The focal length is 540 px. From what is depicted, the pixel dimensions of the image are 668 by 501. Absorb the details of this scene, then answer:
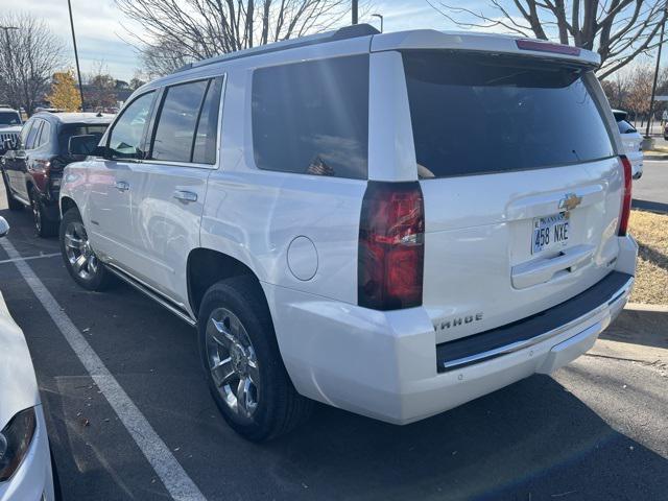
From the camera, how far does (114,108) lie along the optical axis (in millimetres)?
54094

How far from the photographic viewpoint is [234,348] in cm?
305

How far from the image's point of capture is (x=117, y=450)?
2.98m

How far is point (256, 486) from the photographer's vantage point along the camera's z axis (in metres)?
2.68

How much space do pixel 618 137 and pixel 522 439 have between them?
1.89m

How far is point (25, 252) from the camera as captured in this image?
738 centimetres

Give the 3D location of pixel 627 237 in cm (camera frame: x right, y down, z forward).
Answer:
(181, -8, 334)

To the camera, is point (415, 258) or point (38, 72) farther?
point (38, 72)

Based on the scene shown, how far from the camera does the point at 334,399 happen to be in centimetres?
244

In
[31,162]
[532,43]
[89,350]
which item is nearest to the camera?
[532,43]

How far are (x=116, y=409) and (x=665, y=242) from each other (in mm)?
6006

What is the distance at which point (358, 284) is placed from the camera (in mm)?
2184

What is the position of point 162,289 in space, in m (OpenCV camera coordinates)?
(-1.24, 0.28, 3.89)

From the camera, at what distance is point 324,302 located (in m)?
2.31

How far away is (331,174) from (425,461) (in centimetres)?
161

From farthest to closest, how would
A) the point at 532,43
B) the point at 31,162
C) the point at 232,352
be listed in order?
the point at 31,162 > the point at 232,352 > the point at 532,43

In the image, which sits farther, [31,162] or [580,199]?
[31,162]

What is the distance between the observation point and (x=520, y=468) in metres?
2.80

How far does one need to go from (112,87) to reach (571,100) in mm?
67049

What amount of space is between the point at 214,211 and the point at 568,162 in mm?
1882

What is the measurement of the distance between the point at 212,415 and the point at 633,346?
10.6ft

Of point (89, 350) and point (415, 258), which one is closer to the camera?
point (415, 258)

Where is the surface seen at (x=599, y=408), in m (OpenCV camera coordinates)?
(1.64, 0.98, 3.35)
